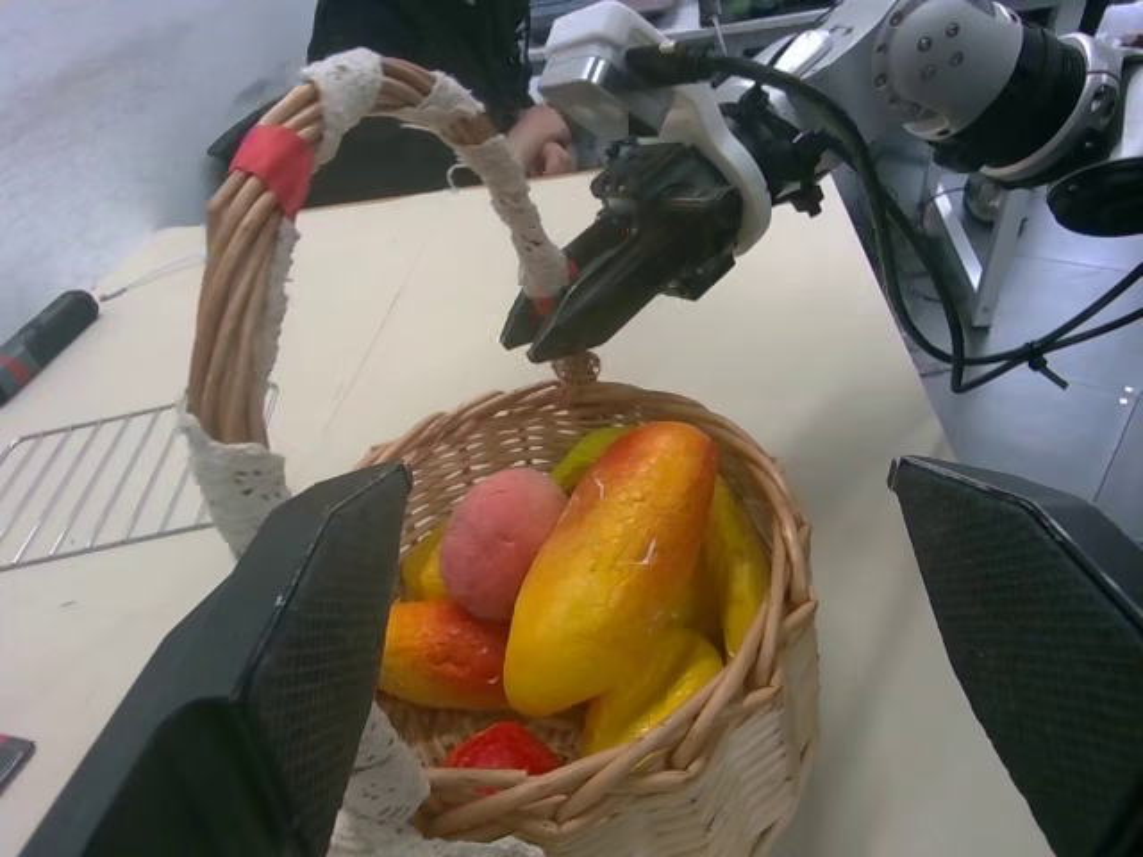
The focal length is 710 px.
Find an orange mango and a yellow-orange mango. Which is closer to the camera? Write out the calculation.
Orange mango: pixel (442, 661), depth ≈ 26.2 cm
Yellow-orange mango: pixel (609, 581), depth ≈ 23.0 cm
Comparison: 23.0 < 26.2
Closer: yellow-orange mango
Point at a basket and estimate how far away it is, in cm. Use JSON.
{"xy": [681, 772], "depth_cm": 17.4}
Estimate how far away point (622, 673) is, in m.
0.228
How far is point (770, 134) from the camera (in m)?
0.279
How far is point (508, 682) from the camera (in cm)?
23.4
